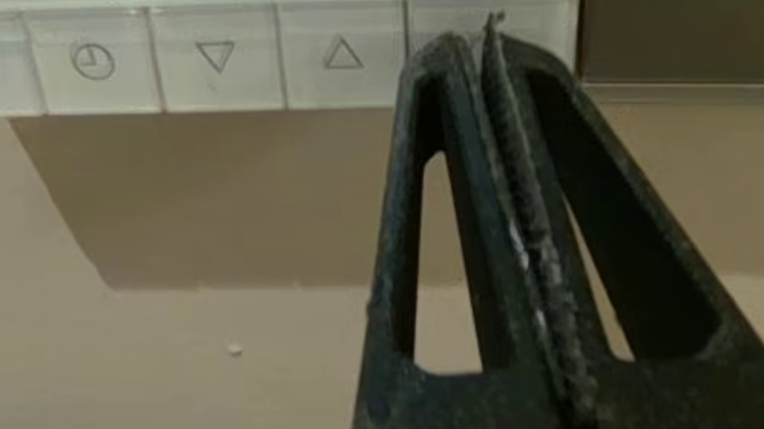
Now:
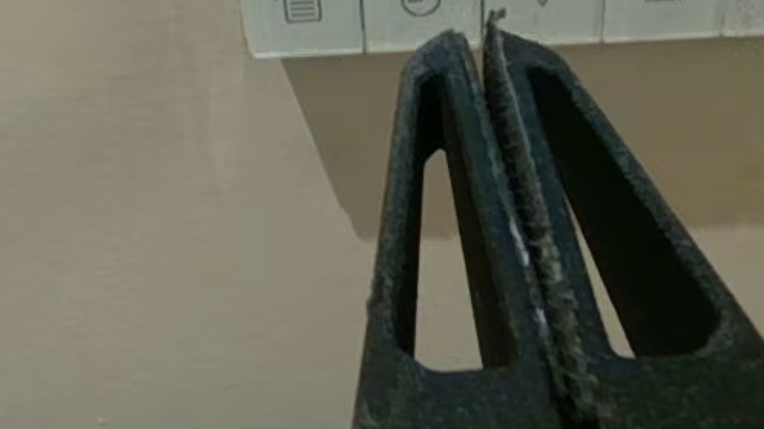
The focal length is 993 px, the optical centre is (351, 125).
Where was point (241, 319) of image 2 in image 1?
[1, 364]
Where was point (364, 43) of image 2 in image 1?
[43, 105]
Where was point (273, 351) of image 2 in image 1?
[38, 396]
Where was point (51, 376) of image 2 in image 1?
out of view
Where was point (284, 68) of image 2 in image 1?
[7, 118]
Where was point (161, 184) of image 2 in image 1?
out of view
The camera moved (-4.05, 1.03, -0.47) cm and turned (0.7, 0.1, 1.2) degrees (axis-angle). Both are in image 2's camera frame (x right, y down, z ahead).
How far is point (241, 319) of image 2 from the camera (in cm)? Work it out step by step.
In image 1: (1, 364)
Lens distortion: small
With the camera's turn undone = (1, 364) rotated by (-0.7, -0.1, -1.2) degrees = (3, 384)
Shift in x = 3 - 241 = -238 px
Pixels from centre = 3 - 351 = -348 px
Depth = (focal length * move right - pixels from centre * move ahead) / shift = (993 * (-4.05) - (-348) * (-0.47)) / (-238) = (-4021.65 - 163.56) / (-238) = -4185.21 / (-238) = 17.6 cm
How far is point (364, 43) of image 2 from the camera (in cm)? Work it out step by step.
In image 1: (43, 105)
Lens distortion: small
With the camera's turn undone = (43, 105) rotated by (-0.7, -0.1, -1.2) degrees = (41, 124)
Shift in x = 41 - 364 = -323 px
Pixels from centre = 41 - 351 = -310 px
Depth = (focal length * move right - pixels from centre * move ahead) / shift = (993 * (-4.05) - (-310) * (-0.47)) / (-323) = (-4021.65 - 145.7) / (-323) = -4167.35 / (-323) = 12.9 cm
